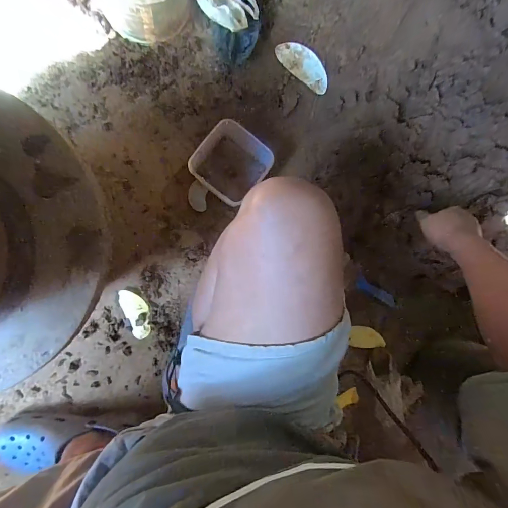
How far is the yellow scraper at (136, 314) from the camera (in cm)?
68.3
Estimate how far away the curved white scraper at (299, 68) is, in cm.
70.8
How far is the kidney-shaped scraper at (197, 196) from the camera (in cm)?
68.8
